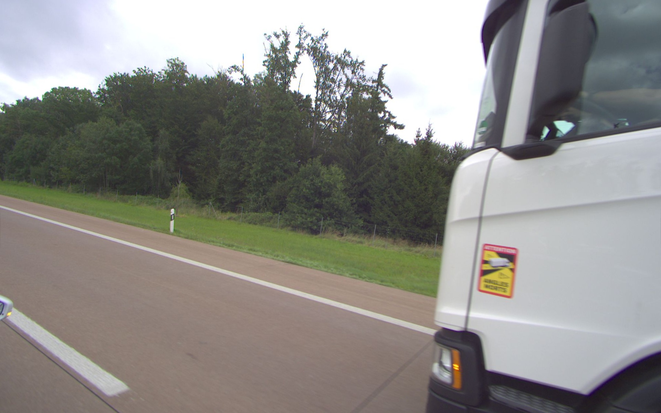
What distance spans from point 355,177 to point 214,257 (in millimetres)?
36476

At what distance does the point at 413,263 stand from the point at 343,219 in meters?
17.9

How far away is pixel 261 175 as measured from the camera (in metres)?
46.3

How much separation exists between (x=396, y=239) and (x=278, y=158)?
69.3 ft

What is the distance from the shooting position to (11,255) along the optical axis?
643 cm

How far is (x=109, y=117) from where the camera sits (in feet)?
229

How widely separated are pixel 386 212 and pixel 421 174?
18.2 ft

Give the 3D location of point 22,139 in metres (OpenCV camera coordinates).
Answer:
(-70.36, -16.59, 77.18)

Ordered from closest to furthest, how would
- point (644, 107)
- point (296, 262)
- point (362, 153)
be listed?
1. point (644, 107)
2. point (296, 262)
3. point (362, 153)

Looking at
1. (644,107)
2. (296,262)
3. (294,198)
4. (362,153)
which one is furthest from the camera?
(362,153)

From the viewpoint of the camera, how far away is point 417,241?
121 feet

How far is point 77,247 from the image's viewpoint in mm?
8142

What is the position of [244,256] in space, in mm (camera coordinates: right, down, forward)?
(-2665, 1192, 10311)

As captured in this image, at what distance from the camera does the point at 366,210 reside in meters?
45.5

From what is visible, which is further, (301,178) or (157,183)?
(157,183)

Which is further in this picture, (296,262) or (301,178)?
(301,178)

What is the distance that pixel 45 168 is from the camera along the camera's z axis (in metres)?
67.7

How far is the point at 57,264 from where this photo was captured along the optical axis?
20.4 feet

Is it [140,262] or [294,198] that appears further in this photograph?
[294,198]

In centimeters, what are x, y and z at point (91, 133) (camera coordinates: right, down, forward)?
(-4127, -1356, 5833)

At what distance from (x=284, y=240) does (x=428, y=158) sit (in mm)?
21042

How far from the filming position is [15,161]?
77.3 meters

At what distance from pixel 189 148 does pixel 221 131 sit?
12.4m
